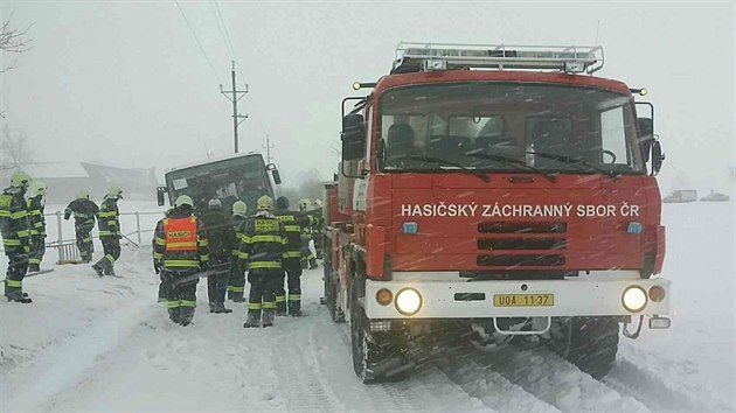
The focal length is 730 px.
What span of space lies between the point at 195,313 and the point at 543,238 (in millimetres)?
7039

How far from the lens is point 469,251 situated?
596cm

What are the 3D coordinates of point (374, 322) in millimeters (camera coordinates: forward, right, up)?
(6285, 56, -1005)

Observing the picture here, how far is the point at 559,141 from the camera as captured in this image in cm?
637

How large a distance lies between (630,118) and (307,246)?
13.3m

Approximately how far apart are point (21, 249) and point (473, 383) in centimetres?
643

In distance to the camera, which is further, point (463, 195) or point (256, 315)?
point (256, 315)

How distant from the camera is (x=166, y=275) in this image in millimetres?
10297

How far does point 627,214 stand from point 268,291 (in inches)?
220

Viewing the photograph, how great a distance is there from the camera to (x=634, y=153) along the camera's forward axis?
6.40 meters

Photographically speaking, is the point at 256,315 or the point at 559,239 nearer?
the point at 559,239

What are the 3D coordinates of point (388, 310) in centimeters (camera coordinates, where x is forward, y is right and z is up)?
(583, 16, -84)

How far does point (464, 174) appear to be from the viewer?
605cm

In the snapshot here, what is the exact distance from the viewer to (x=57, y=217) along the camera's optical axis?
1730 cm

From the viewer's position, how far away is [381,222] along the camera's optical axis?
5965mm

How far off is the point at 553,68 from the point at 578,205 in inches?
61.7

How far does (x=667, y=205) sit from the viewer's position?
50.6m

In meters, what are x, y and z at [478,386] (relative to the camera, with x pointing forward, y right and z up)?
(6.70, 1.02, -1.66)

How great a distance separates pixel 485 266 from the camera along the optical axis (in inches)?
235

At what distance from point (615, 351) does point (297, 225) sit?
5.66 meters

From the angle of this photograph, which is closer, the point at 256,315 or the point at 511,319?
the point at 511,319
